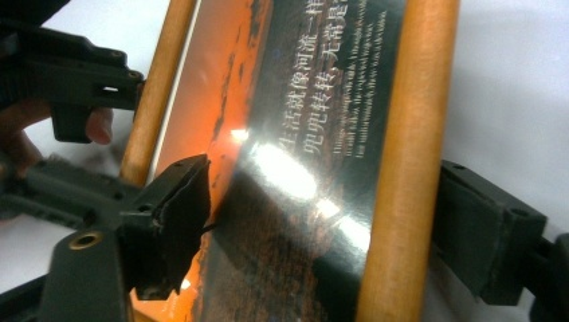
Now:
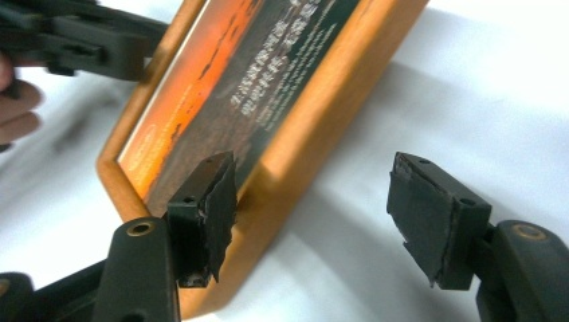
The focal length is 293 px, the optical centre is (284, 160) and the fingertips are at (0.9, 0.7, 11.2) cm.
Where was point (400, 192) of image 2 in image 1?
[215, 290]
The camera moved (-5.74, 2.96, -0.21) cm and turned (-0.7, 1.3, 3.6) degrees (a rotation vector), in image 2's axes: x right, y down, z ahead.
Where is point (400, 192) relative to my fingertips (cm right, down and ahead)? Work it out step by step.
Same point in image 1: (215, 290)
Lens distortion: small
With the camera's turn undone = (215, 290) rotated by (0.7, -1.3, -3.6) degrees = (217, 291)
Parallax in x = 217 - 400 = -183 px
Pixels from centre = 217 - 284 = -67 px
Depth = (focal length × move right - pixels from centre × move ahead) / parallax = (293 × (-5.74) - (-67) × (-0.21)) / (-183) = (-1681.82 - 14.07) / (-183) = -1695.89 / (-183) = 9.3 cm
Right of the camera = (x - centre x) × depth / focal length = (400 - 284) × 9.3 / 293 = 3.7 cm
Down from the camera = (y - centre y) × depth / focal length = (192 - 160) × 9.3 / 293 = 1.0 cm
Offset = (right, down, depth) - fingertips = (3.7, 1.0, 9.3) - (0.9, 0.7, 11.2) = (2.8, 0.3, -1.9) cm
Between the fingers? maybe
